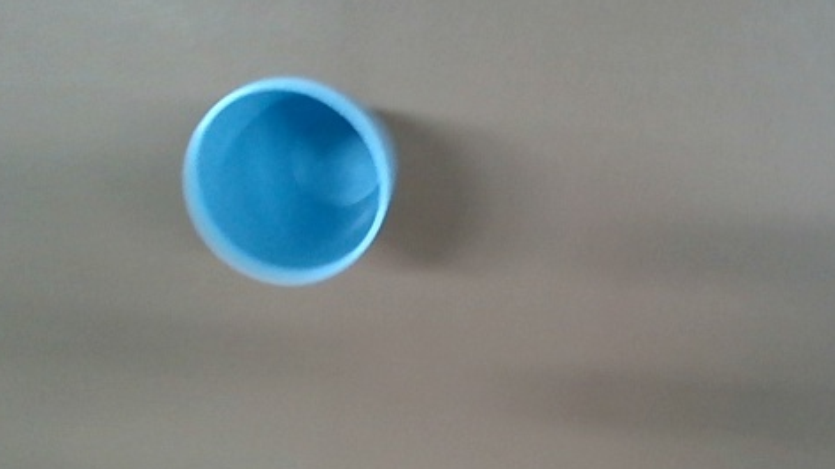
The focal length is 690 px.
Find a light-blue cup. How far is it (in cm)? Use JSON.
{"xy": [287, 161], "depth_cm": 35.5}
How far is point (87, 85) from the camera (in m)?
0.35
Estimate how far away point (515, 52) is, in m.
0.35
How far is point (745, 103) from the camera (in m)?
0.35
